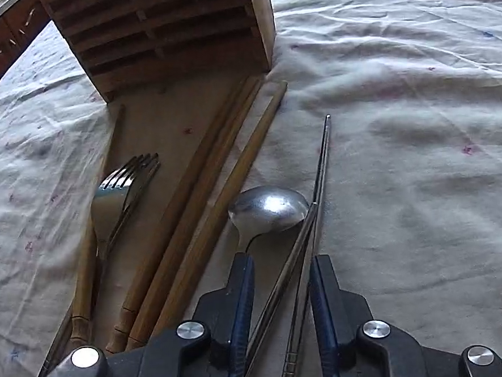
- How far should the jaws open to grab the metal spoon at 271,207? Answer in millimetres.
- ~32mm.
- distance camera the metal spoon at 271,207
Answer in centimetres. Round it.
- ~15cm.
